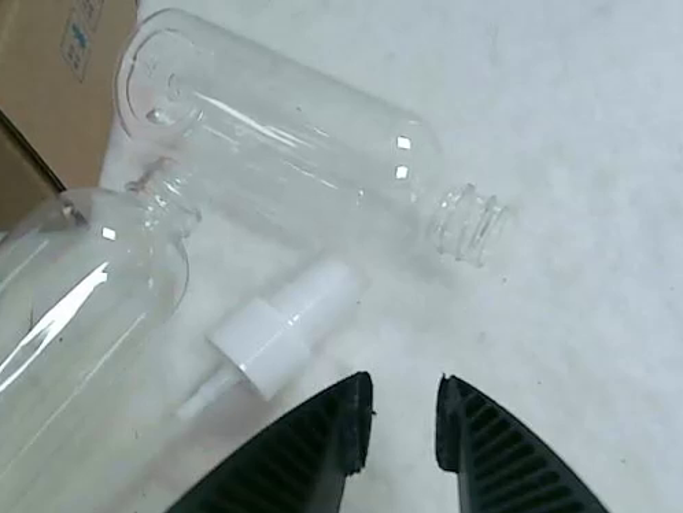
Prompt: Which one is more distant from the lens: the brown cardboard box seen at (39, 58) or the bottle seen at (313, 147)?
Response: bottle

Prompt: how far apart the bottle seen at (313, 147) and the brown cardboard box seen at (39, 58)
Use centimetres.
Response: 7.9

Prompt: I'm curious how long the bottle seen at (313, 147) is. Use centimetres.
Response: 14.2

